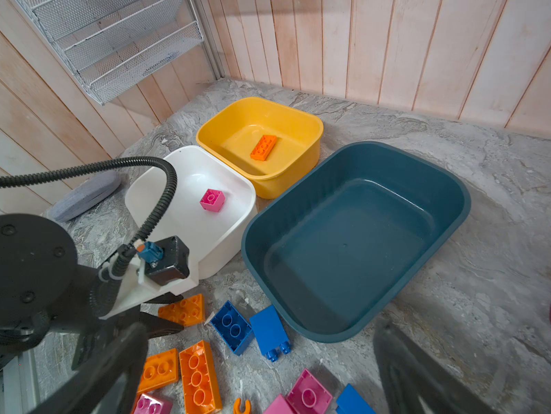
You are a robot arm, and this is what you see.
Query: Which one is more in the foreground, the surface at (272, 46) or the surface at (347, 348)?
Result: the surface at (347, 348)
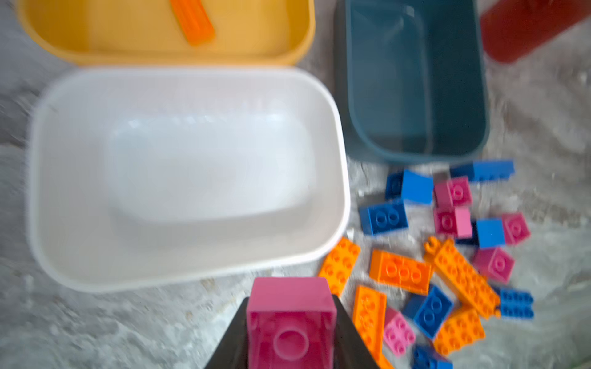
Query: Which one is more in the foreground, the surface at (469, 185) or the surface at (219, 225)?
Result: the surface at (219, 225)
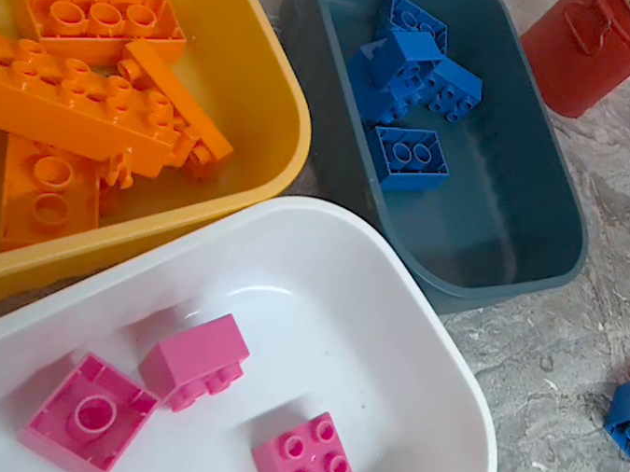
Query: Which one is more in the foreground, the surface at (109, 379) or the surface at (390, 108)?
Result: the surface at (109, 379)
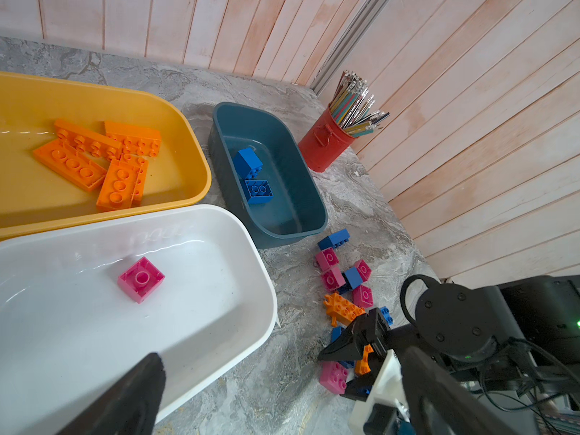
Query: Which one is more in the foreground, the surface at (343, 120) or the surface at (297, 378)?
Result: the surface at (297, 378)
